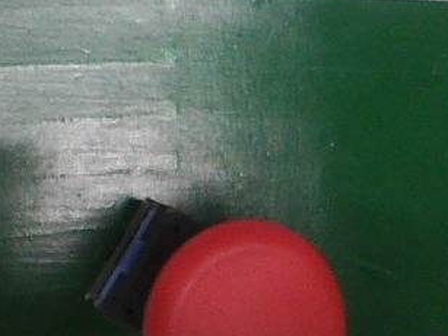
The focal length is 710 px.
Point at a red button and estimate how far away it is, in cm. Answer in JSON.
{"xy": [245, 329], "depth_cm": 13.9}
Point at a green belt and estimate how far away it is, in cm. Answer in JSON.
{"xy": [355, 101], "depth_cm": 21.9}
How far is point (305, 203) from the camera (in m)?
0.212
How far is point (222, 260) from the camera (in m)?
0.141
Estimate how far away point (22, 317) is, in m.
0.187
